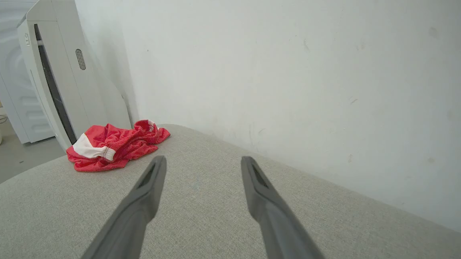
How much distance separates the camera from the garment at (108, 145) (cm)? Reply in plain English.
The garment at (108, 145) is at a depth of 37.0 cm.
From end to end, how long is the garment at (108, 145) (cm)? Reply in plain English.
Judging from the image, the garment at (108, 145) is about 21.7 cm long.
